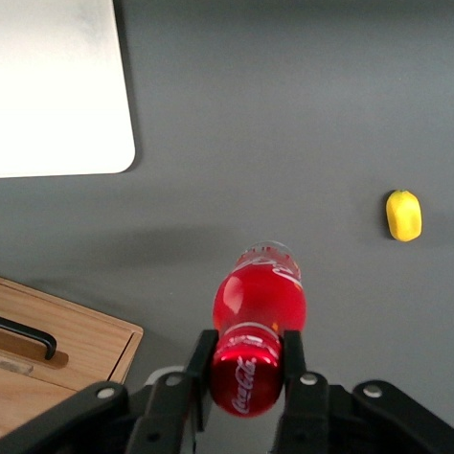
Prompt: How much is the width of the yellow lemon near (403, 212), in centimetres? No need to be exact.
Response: 5

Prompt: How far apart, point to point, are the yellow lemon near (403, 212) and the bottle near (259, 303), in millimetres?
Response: 426

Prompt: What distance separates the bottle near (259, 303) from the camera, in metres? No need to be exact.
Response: 0.17

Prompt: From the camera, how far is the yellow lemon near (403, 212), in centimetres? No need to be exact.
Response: 54

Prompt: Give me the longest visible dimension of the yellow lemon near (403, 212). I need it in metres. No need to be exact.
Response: 0.08

